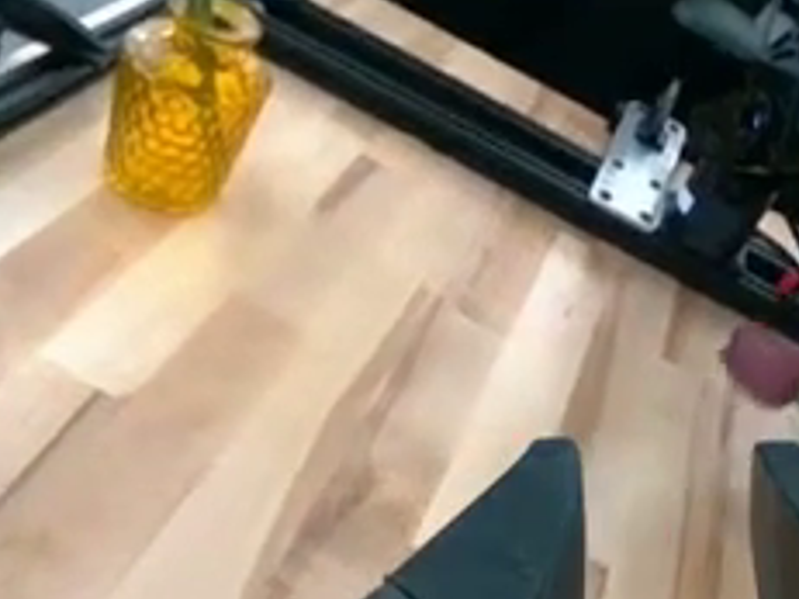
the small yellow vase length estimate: 10 cm
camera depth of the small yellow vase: 55 cm
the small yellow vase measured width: 7 cm
